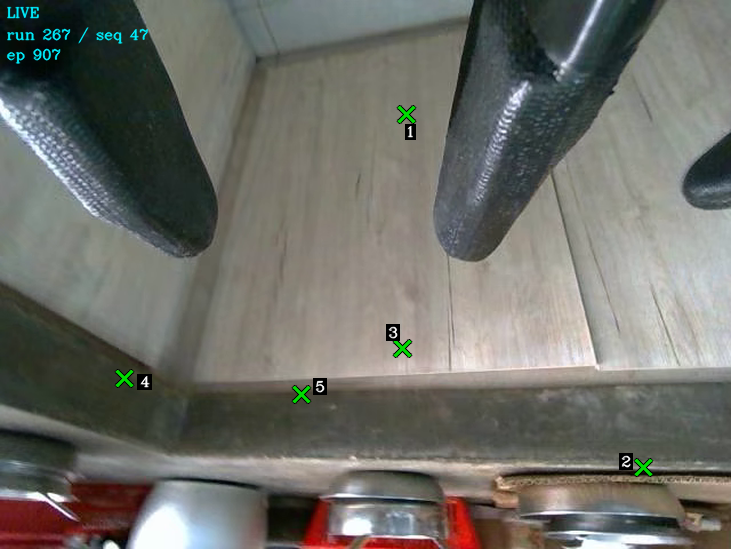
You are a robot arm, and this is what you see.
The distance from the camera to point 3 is 54 centimeters.
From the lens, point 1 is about 76 centimeters away.
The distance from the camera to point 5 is 54 centimeters.
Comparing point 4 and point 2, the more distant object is point 4.
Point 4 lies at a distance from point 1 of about 56 centimeters.
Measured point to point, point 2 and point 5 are 36 centimeters apart.
